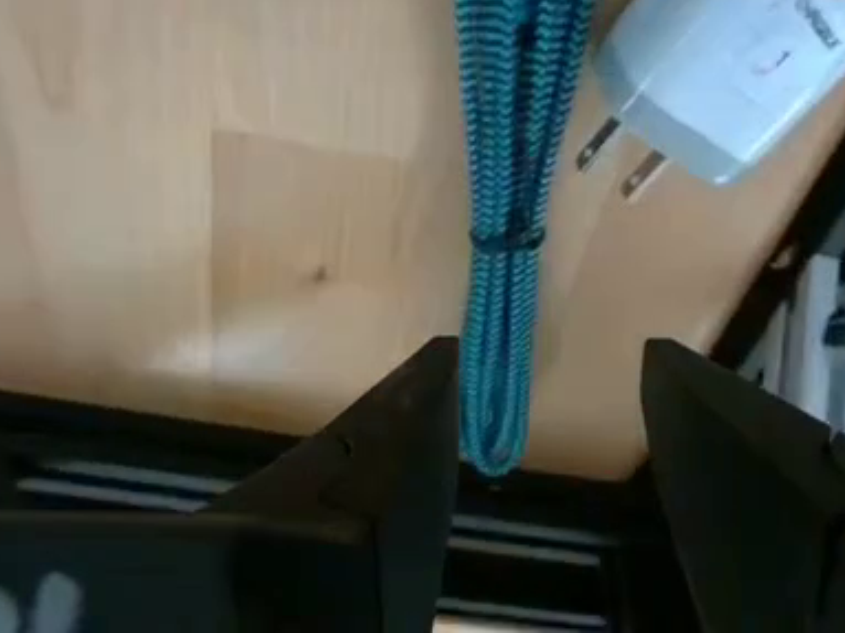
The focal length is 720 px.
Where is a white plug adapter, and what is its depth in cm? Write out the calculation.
Position in the image: (735, 38)
Endpoints: (630, 8), (782, 138)
Span in the image = √((782 - 630)² + (138 - 8)²) = 200 px
Real span ≈ 3.5 cm
Depth = focal length × real span / span in the image = 720 × 3.5 / 200 = 12.6 cm
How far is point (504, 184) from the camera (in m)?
0.146
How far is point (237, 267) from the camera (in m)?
0.180
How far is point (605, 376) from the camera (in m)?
0.203
